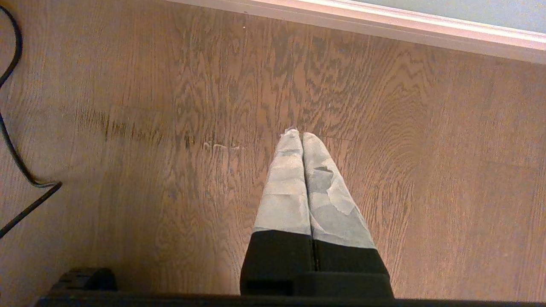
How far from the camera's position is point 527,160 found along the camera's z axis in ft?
1.97

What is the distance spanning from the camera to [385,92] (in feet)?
1.90

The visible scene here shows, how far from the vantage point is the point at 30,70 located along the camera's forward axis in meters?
0.55

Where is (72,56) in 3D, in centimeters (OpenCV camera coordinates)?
(-41.4, -20.0, 55.3)

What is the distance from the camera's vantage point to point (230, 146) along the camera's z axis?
0.57 metres

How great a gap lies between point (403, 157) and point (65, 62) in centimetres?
72.8

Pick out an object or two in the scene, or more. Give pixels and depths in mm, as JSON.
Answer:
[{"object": "floor", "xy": [170, 128], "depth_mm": 568}]

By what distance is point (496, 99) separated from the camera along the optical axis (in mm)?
588

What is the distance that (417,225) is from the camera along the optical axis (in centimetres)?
59.7

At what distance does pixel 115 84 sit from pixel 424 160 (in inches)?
26.24

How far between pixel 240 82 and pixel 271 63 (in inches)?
2.90

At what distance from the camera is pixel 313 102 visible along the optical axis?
574 mm

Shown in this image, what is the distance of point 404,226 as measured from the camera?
1.956 feet

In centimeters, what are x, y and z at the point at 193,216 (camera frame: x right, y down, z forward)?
(-17.3, 13.1, 57.9)

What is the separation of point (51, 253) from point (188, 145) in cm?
37.2
